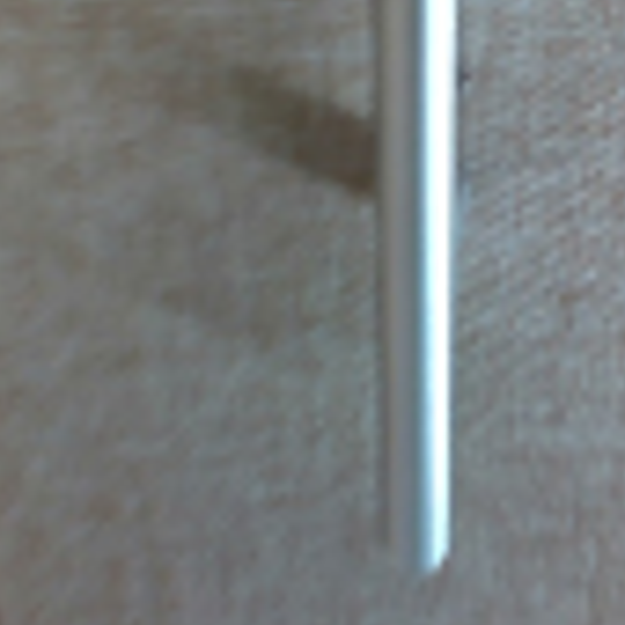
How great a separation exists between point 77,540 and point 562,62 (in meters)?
0.125

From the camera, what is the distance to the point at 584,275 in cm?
16.7

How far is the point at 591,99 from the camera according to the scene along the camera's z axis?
0.511 ft

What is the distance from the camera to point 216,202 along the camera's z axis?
0.168 metres

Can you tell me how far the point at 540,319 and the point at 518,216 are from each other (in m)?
0.016

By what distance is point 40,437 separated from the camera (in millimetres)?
190

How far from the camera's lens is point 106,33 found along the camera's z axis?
0.158 metres

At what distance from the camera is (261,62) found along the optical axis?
0.158 m

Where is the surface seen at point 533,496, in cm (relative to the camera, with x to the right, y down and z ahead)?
(4.5, 2.8, 18.5)

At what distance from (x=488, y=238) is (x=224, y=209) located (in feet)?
0.160

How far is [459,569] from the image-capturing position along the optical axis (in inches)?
7.61

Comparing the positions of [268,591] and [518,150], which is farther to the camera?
[268,591]

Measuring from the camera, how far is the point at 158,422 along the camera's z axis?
18.6 cm

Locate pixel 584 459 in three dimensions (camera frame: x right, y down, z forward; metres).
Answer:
(0.054, 0.022, 0.181)

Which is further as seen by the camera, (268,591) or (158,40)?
(268,591)

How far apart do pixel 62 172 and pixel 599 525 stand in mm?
118

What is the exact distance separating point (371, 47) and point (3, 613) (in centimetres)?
12.9

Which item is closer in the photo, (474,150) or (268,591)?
(474,150)

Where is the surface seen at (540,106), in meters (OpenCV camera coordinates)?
(0.039, -0.026, 0.157)

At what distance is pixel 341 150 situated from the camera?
0.532 ft

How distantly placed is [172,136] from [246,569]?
0.075 m
